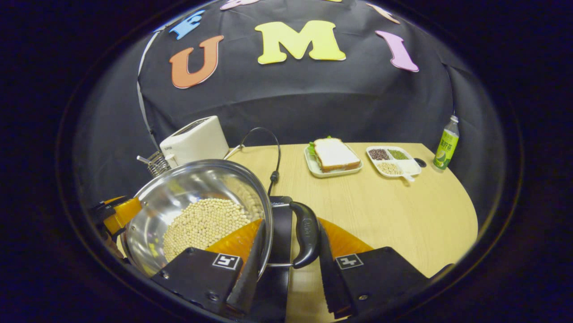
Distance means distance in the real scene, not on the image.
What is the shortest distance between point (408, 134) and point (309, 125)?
21.88 inches

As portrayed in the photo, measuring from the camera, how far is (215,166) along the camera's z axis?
8.78 inches

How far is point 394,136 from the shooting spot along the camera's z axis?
57.0 centimetres

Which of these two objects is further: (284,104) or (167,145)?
(284,104)

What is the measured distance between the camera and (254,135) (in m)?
0.62

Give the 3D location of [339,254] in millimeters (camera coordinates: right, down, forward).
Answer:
(33, 66, 72)

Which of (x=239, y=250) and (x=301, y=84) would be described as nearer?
(x=239, y=250)

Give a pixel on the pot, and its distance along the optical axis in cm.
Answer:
(192, 188), 22.7 cm

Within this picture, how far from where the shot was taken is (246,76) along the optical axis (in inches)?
18.57

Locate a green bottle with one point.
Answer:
(445,144)

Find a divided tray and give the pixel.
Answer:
[394, 161]

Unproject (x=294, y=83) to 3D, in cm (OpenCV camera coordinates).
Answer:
(2.7, -36.8, 49.0)

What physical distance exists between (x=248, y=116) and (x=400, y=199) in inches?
24.82

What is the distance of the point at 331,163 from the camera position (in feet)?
1.13

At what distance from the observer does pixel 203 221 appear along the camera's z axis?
0.621ft

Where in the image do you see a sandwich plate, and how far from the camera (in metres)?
(334, 154), 0.371 metres

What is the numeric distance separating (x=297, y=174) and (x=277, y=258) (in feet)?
0.83

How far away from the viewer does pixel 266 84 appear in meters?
0.49

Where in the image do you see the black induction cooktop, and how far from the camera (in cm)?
(281, 211), 21.8 cm

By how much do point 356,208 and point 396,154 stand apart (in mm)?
285

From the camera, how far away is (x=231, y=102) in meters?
0.53
